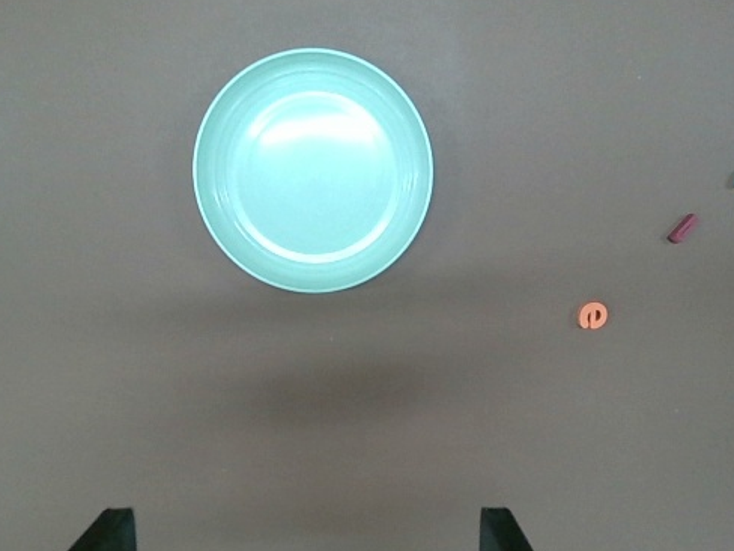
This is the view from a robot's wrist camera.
Prompt: Current distance from fingertips to the green plate located at (313, 151)?
a) 38.1 cm
b) 21.0 cm
Response: a) 38.1 cm

